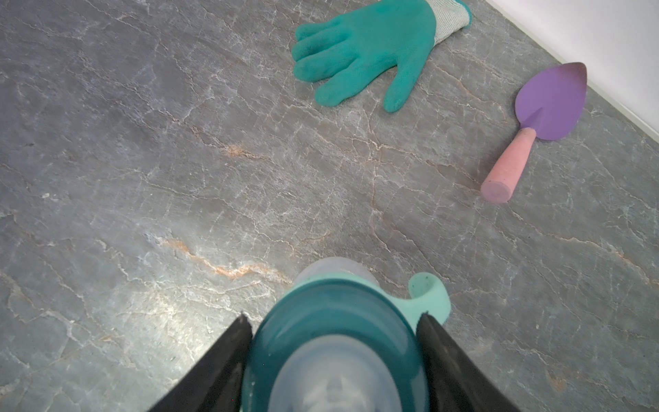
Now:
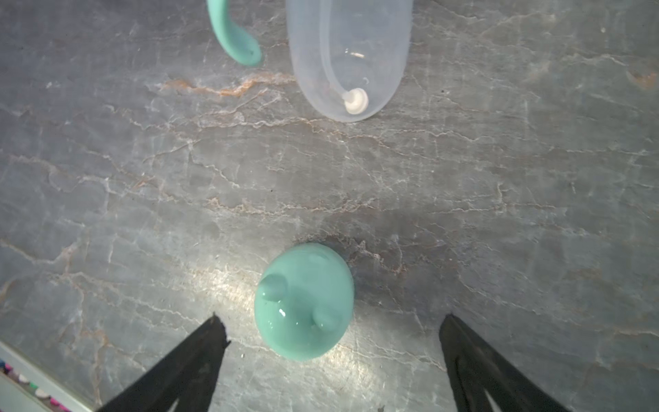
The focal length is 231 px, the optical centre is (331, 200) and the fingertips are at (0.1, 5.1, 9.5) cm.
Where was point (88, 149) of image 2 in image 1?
[63, 281]
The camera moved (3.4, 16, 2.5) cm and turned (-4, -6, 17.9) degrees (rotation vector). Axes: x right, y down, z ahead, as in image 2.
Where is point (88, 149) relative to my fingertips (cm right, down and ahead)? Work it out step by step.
In image 1: (63, 281)
Lens distortion: small
With the camera's turn undone = (63, 281) rotated by (4, 6, -17.9) degrees = (150, 321)
Shift in y = 321 - 149 = 172 px
Pixels from centre = 321 - 200 = 121 px
Depth = (focal length * move down - pixels from centre * move ahead) / shift = (231 * 16 - 121 * 2.5) / 172 = (3696 - 302.5) / 172 = 3393.5 / 172 = 19.7 cm
Right of the camera: about -20.8 cm
Down from the camera: about -4.1 cm
From the fingertips = (right, down, depth) - fingertips = (-20.8, -4.1, 19.7) - (0.1, 5.1, 9.5) = (-20.9, -9.2, 10.2) cm
Between the fingers? no
